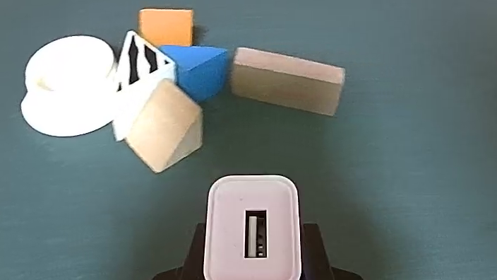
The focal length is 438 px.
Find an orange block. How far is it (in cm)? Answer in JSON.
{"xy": [164, 26], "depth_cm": 23.8}
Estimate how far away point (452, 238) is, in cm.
19.6
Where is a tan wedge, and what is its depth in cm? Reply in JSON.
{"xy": [167, 124], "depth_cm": 20.4}
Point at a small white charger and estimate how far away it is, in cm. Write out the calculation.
Location: (252, 232)
Edges: (204, 254), (300, 254)
Size in the image = 300 - 204 = 96 px
Real size ≈ 2.1 cm
Depth = focal length × real size / size in the image = 438 × 2.1 / 96 = 9.6 cm
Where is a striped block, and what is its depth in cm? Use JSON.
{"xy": [141, 64], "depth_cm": 21.4}
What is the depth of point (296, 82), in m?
0.229
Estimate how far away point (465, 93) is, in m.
0.276
